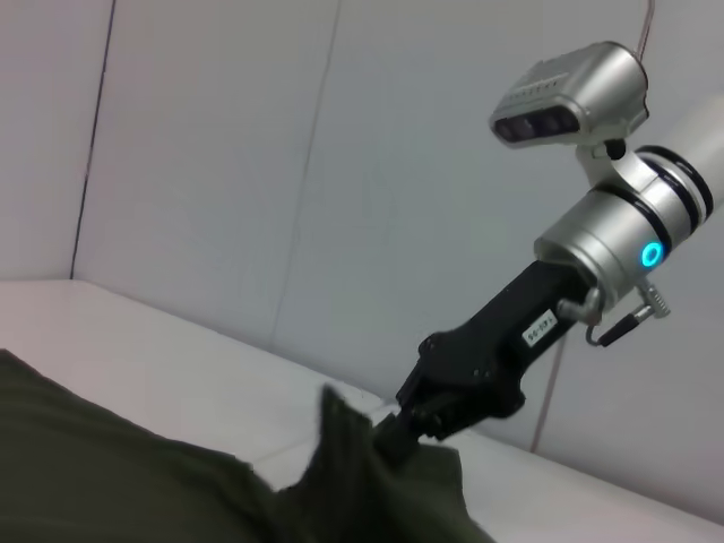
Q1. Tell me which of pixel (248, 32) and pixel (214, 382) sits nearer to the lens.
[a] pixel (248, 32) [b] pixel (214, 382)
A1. b

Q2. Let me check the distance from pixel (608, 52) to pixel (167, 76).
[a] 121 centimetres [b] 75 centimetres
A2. b

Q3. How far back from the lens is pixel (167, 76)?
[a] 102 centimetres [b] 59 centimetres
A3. a

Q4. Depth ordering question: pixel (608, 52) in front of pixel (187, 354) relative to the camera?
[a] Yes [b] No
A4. a

